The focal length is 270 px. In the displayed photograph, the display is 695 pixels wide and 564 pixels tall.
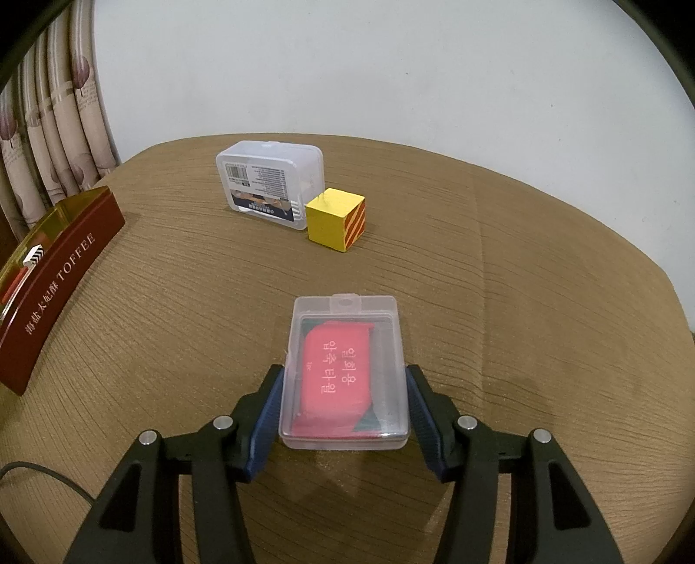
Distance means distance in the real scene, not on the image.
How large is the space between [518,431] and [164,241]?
0.283m

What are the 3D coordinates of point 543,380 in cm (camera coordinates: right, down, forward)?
(11.2, 5.0, 10.7)

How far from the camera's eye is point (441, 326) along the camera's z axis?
0.441 feet

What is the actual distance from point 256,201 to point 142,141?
674mm

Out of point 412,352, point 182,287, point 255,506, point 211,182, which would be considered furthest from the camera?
point 211,182

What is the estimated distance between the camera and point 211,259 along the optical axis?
0.580 feet

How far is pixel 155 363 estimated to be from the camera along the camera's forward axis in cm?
12.3

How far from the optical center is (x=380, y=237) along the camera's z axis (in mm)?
185

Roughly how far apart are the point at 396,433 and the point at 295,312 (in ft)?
0.241

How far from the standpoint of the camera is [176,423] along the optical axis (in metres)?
0.103

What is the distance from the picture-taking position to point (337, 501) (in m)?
0.086

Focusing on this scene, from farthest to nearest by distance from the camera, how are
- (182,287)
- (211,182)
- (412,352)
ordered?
(211,182) > (182,287) > (412,352)

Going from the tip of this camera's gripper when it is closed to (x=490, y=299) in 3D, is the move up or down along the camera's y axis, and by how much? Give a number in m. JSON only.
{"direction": "up", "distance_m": 0.031}

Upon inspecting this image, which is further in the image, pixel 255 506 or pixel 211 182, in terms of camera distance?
pixel 211 182

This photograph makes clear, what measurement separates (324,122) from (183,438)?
0.420 meters

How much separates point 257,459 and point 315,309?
78 mm

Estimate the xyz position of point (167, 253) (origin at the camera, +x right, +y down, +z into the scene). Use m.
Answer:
(-0.142, -0.030, 0.184)

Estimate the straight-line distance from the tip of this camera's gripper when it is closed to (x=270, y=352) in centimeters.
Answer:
3.7

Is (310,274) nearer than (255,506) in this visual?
No

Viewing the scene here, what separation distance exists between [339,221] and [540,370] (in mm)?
150

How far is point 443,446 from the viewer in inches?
2.51

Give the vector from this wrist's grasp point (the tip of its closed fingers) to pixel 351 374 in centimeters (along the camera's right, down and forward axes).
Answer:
(0.4, -0.1, -2.2)

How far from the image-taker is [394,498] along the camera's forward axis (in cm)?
8.6

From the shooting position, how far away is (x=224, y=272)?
0.551ft

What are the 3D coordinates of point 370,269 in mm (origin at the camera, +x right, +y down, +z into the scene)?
(19, -13, 165)

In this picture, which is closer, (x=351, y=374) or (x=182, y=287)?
(x=351, y=374)

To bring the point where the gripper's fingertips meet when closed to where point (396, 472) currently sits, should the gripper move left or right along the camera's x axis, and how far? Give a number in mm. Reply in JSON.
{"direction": "right", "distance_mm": 24}
